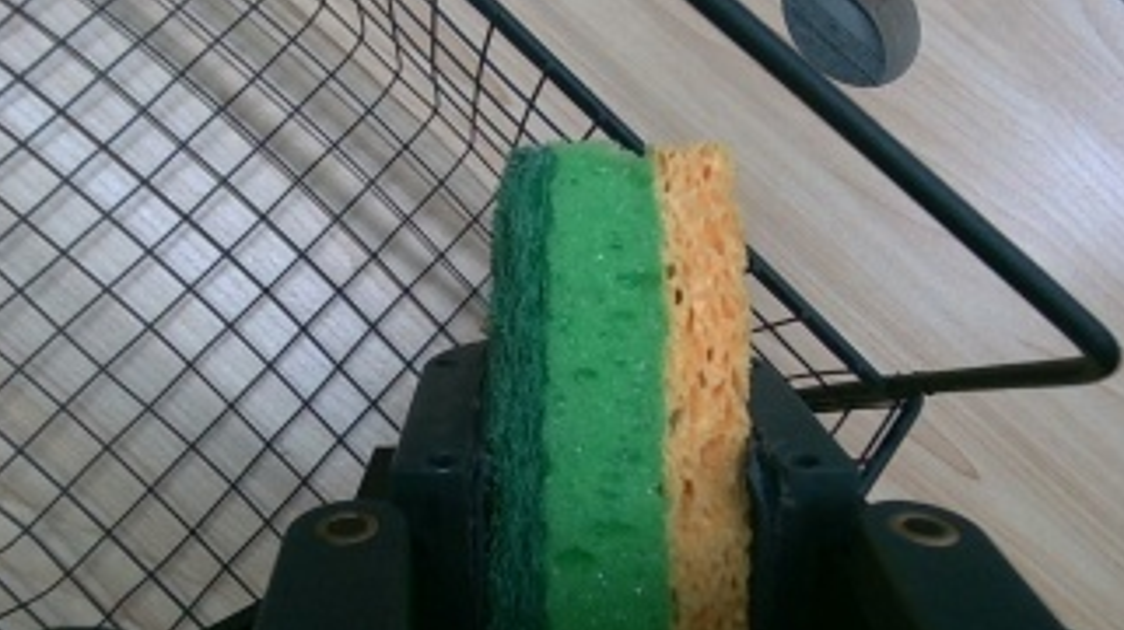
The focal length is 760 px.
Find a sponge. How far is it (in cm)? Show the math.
Pixel: (618, 446)
Edge pixels: (484, 456), (743, 464)
Apparent size = √((743 − 484)² + (464 − 456)²) = 259 px
Real size ≈ 2.5 cm
Depth = focal length × real size / apparent size = 760 × 2.5 / 259 = 7.3 cm
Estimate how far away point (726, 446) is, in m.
0.074
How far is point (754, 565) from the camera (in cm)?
7.3
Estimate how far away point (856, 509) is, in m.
0.073
